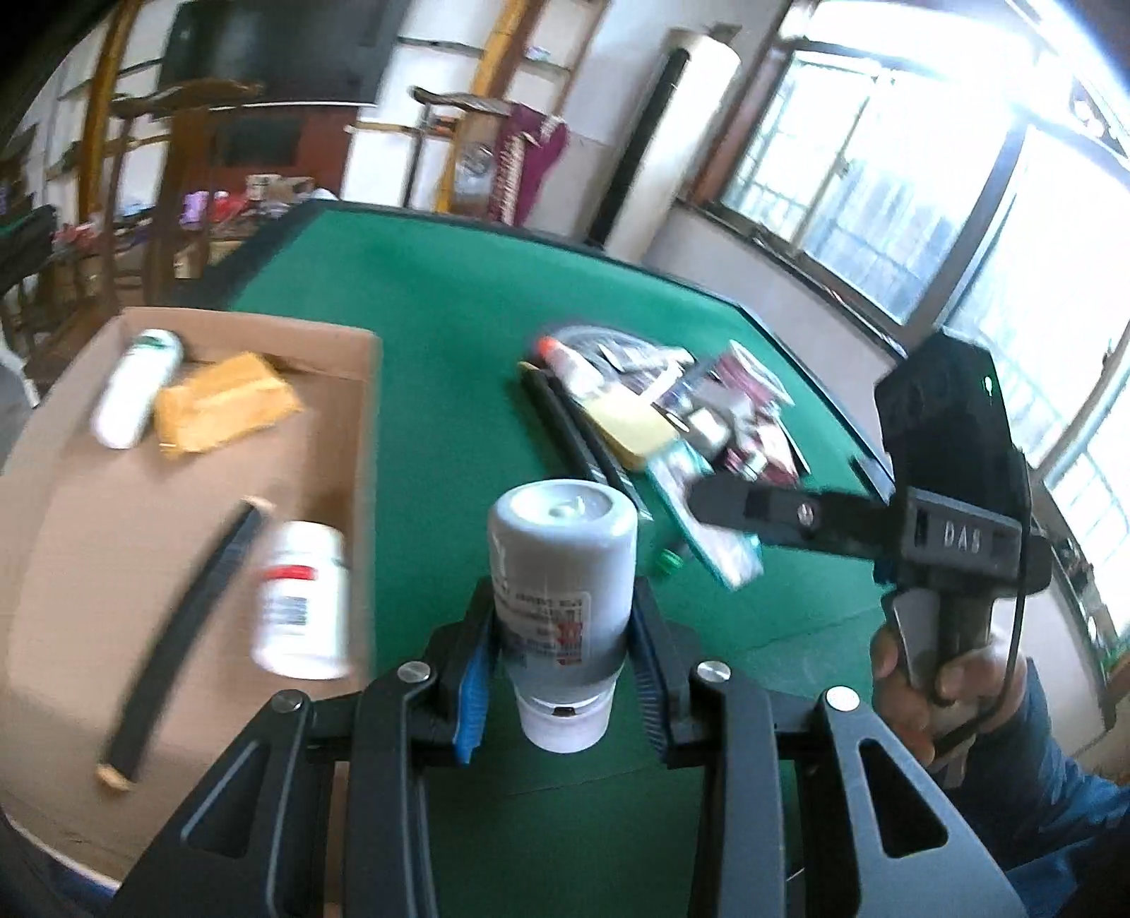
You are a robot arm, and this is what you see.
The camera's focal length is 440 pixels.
Q1. With +z pointing forward from the camera, does the grey bottle at (562, 565) have the lesser z coordinate compared with the white bottle at (304, 601)?
A1. yes

Q2. If both were identical tools, which would look larger to this wrist camera, the yellow packet at (223, 410) or the grey bottle at (562, 565)?
A2. the grey bottle

Q3. After rotating the photo 90 degrees counterclockwise, is the white bottle at (304, 601) lower or higher than the grey bottle at (562, 565)?
A3. lower

Q4. If you cropped inward from the left edge of this photo, which would be cut off first, the grey bottle at (562, 565) or the yellow packet at (223, 410)?
A4. the yellow packet

